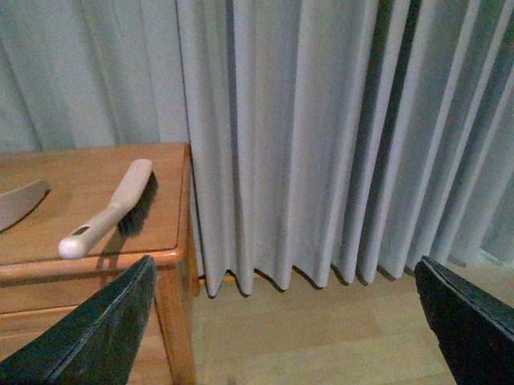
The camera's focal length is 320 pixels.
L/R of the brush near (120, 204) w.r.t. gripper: left
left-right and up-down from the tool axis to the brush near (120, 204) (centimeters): 18 left / 14 down
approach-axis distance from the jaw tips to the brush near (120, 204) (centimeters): 27
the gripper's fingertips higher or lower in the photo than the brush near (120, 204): lower
